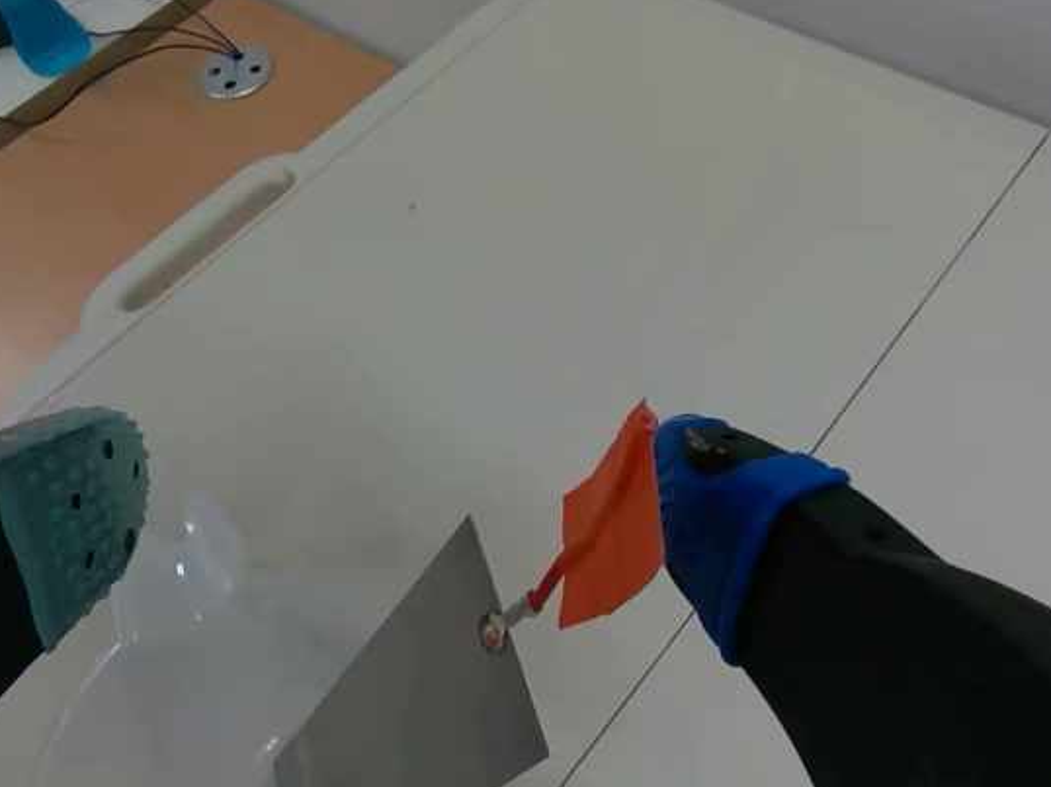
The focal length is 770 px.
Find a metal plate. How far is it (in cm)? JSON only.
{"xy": [227, 77], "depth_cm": 74.9}
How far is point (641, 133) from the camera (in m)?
0.366
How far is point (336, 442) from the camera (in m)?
0.305
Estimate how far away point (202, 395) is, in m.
0.320
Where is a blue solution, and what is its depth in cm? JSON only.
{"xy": [49, 38], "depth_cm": 75.0}
